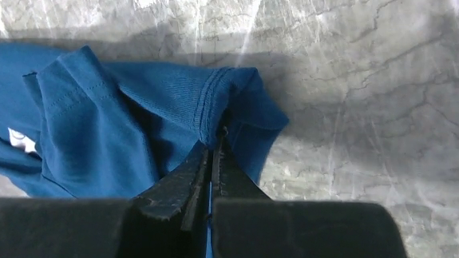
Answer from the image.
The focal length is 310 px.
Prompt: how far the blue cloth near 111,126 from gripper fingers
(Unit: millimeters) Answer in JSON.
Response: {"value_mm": 73}

